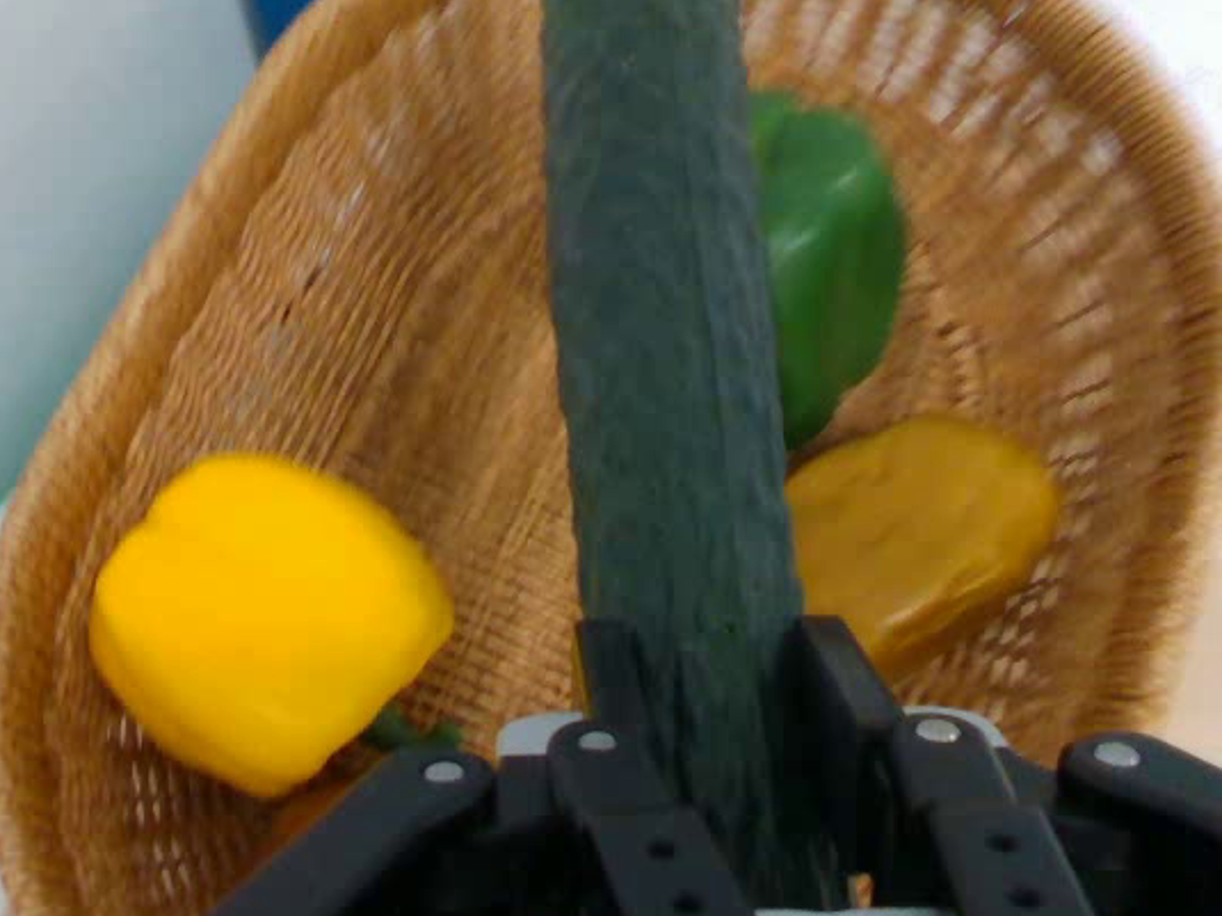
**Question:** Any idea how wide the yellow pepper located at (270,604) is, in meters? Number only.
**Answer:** 0.078

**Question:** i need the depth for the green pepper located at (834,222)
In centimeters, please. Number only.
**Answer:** 34.2

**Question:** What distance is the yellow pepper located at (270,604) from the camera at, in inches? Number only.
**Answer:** 12.4

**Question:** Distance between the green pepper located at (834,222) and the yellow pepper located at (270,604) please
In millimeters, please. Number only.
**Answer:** 166

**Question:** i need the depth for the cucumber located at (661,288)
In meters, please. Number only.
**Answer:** 0.200

